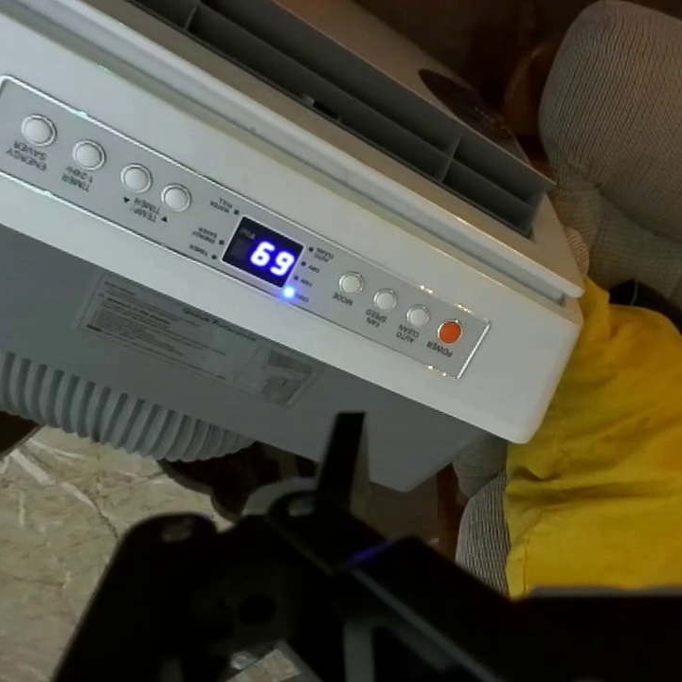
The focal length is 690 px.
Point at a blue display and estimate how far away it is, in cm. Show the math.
Position in the image: (264, 254)
Endpoints: (232, 237), (292, 267)
Apparent span = √((292 − 232)² + (267 − 237)²) = 67 px
True span ≈ 3.9 cm
Depth = focal length × true span / apparent span = 690 × 3.9 / 67 = 40.2 cm
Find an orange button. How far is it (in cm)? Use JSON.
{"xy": [449, 330], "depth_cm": 47.5}
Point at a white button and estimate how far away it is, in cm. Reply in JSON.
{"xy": [37, 126], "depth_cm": 36.4}
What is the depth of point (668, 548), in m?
0.641
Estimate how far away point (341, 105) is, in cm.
45.8
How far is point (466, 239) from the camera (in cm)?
46.1
